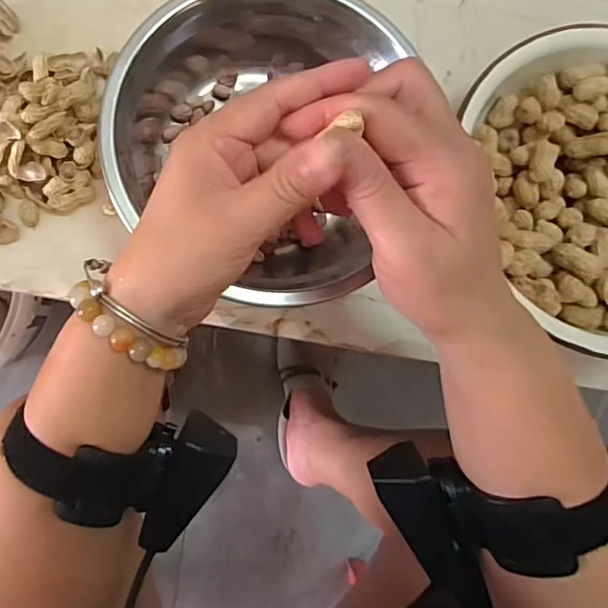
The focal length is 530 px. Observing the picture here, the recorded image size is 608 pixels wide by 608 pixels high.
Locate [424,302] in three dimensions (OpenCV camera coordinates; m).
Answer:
(0.043, -0.004, 0.226)

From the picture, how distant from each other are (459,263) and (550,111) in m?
0.20

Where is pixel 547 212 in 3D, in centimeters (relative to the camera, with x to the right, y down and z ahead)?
(14.5, -6.3, 37.2)

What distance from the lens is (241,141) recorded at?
0.715 ft

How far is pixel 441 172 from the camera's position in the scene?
0.708 ft

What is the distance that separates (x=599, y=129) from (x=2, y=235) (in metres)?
0.39

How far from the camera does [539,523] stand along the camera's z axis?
289 millimetres

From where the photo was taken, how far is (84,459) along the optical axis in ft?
0.77

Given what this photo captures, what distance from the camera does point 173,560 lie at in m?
0.77

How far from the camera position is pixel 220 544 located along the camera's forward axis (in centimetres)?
80.1

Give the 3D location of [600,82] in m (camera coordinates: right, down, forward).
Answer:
(0.172, -0.139, 0.354)

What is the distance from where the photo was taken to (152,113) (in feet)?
1.08

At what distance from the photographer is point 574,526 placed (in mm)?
286

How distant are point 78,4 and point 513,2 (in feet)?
1.05

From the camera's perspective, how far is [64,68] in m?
0.31
